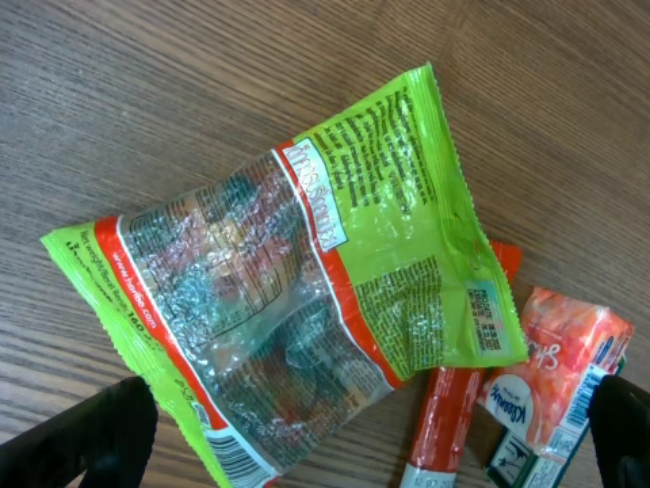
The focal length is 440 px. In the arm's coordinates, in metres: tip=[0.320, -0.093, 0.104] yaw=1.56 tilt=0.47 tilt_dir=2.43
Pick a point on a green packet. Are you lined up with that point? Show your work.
Green packet: at (306, 282)
Where the gripper would land: (302, 303)
Offset right in the picture ≈ 0.002 m
Offset up in the picture ≈ 0.009 m
Picture right, in the arm's axes = (cos(yaw), sin(yaw)) = (cos(1.56), sin(1.56)) = (0.011, 1.000)
Picture up, in the arm's axes = (-sin(yaw), cos(yaw)) = (-1.000, 0.011)
Move = offset right * picture right + offset up * picture up = 0.002 * (0.011, 1.000) + 0.009 * (-1.000, 0.011) = (-0.009, 0.002) m
Goal = tip + move = (0.320, -0.093) + (-0.009, 0.002) = (0.311, -0.091) m
Length of the move = sqrt((-0.009)^2 + 0.002^2) = 0.009 m
Lined up (within 0.02 m)? 0.009 < 0.02, so yes
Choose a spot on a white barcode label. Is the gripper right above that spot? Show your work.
White barcode label: at (573, 420)
Where the gripper would land: (302, 303)
Offset right in the picture ≈ 0.119 m
Offset up in the picture ≈ -0.056 m
Picture right, in the arm's axes = (cos(yaw), sin(yaw)) = (cos(1.56), sin(1.56)) = (0.011, 1.000)
Picture up, in the arm's axes = (-sin(yaw), cos(yaw)) = (-1.000, 0.011)
Move = offset right * picture right + offset up * picture up = 0.119 * (0.011, 1.000) + (-0.056) * (-1.000, 0.011) = (0.057, 0.118) m
Goal = tip + move = (0.320, -0.093) + (0.057, 0.118) = (0.377, 0.025) m
Length of the move = sqrt(0.057^2 + 0.118^2) = 0.131 m
Lined up (within 0.02 m)? 0.131 >= 0.02, so no
